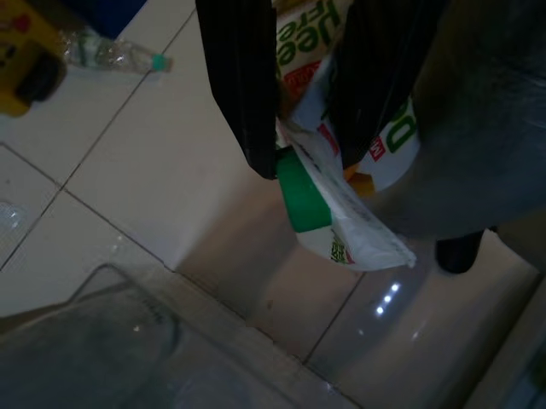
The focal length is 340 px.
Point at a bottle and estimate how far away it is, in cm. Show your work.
Pixel: (88, 50)
Opposite edges: (62, 44), (167, 60)
Apparent size = sqrt((167 - 62)^2 + (60 - 44)^2) = 106 px
Real size: about 19.7 cm
Depth = focal length * real size / apparent size = 340 * 19.7 / 106 = 63.2 cm
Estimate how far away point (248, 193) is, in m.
0.640
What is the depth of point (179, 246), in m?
0.633
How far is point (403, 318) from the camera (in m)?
0.602
